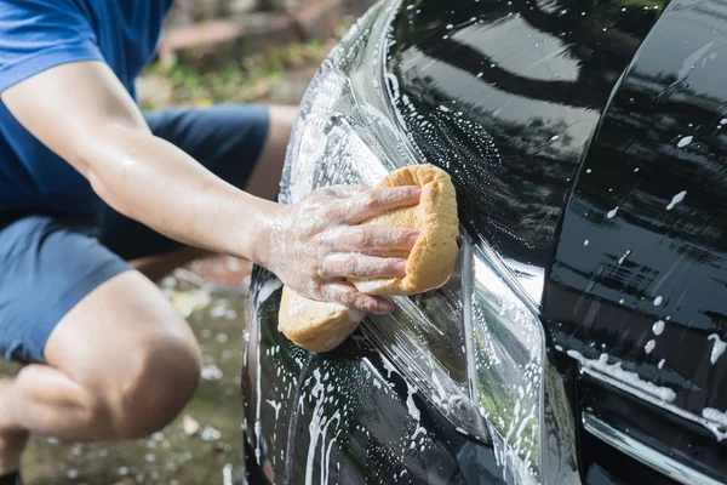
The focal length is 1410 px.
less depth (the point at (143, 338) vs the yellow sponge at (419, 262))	the yellow sponge at (419, 262)
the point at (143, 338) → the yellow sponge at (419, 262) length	0.60 m
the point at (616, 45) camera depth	1.35 m
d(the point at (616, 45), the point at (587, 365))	0.33 m
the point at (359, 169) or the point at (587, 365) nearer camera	the point at (587, 365)
